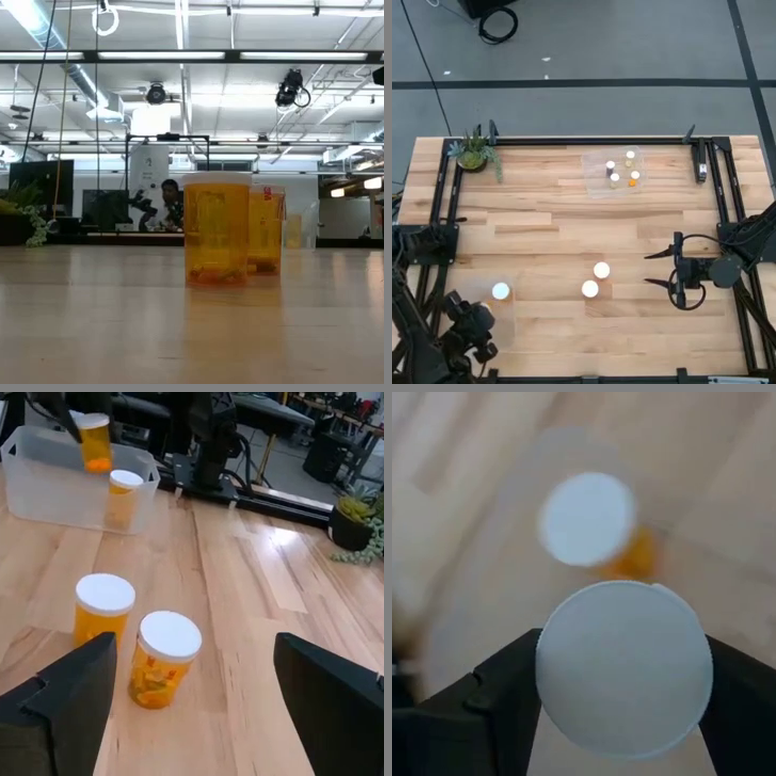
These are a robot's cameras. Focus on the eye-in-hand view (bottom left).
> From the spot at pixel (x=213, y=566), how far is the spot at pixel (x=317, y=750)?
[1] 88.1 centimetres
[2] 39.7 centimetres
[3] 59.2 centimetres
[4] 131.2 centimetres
[2] 39.7 centimetres
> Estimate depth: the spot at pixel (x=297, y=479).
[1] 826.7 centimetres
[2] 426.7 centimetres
[2] 426.7 centimetres
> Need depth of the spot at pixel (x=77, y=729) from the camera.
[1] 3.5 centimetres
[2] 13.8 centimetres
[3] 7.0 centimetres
[3] 7.0 centimetres
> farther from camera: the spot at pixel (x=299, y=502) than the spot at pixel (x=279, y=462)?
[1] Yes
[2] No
[2] No
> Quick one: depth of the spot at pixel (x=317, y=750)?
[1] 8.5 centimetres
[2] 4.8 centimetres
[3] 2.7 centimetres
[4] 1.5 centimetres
[1] 8.5 centimetres
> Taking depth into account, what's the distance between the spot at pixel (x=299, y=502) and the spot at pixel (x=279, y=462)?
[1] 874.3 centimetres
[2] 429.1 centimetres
[2] 429.1 centimetres
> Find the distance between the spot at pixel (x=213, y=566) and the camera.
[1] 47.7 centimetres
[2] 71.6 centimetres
[1] 47.7 centimetres
